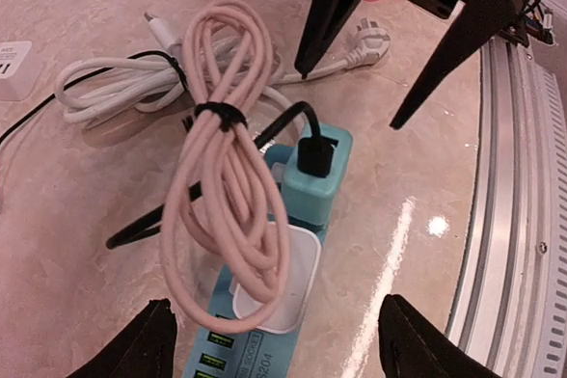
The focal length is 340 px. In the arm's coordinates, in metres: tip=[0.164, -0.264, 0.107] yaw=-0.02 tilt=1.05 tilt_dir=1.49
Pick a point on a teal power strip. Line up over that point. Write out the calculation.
Teal power strip: at (253, 354)
Where the gripper would land: (269, 321)
Error right in the picture ≈ -0.005 m
Error up in the picture ≈ -0.013 m
Picture right, in the arm's axes = (cos(yaw), sin(yaw)) = (cos(-0.02), sin(-0.02)) = (1.000, -0.020)
Picture up, in the arm's axes = (-sin(yaw), cos(yaw)) = (0.020, 1.000)
Move = error right × picture right + error up × picture up = -0.005 × (1.000, -0.020) + (-0.013) × (0.020, 1.000) = (-0.005, -0.013) m
Target = tip + move = (0.164, -0.264) + (-0.005, -0.013) = (0.159, -0.277) m
Distance to move = √((-0.005)² + (-0.013)²) = 0.014 m
Lined up before the move (within 0.02 m)? 0.014 < 0.02, so yes
